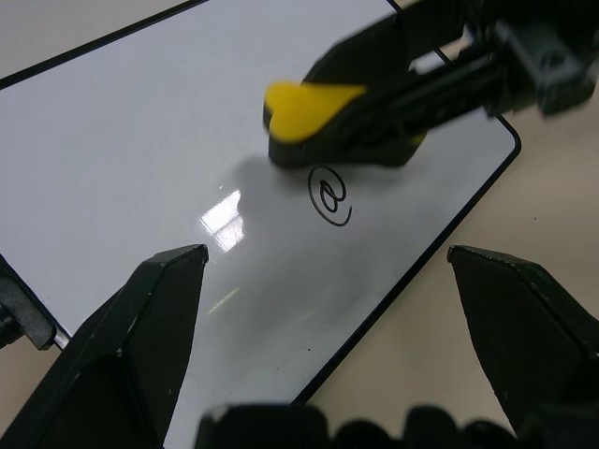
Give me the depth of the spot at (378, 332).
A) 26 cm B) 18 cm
B
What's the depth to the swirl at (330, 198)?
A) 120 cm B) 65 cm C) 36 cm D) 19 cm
D
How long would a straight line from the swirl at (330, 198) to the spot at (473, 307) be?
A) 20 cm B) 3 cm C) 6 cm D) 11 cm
D
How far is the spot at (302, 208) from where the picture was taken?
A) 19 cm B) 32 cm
A
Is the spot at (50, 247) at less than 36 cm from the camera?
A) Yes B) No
A
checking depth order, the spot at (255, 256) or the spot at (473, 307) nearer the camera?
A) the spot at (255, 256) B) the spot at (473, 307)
B
